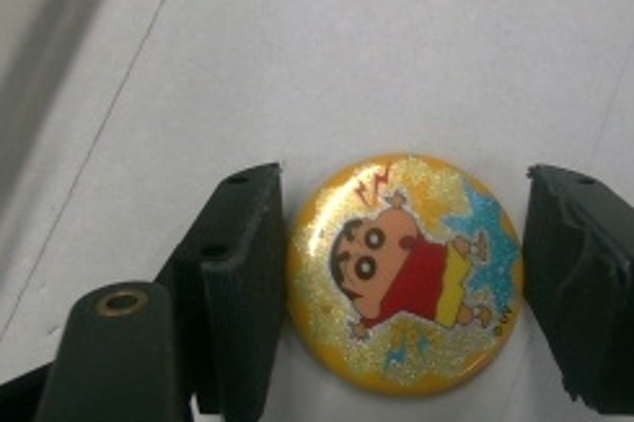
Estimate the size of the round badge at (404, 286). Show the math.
Real size ≈ 4.2 cm
Opposite edges: (404, 156), (404, 392)
Apparent size = 392 − 156 = 236 px
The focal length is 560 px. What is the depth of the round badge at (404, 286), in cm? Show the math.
Distance from the camera = focal length × real size ÷ apparent size = 560 × 4.2 ÷ 236 = 10.0 cm
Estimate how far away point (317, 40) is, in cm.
11.2
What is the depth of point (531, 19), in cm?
11.3
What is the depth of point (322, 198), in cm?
10.2
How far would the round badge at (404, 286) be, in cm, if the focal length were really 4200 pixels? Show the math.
Distance from the camera = focal length × real size ÷ apparent size = 4200 × 4.2 ÷ 236 = 74.7 cm
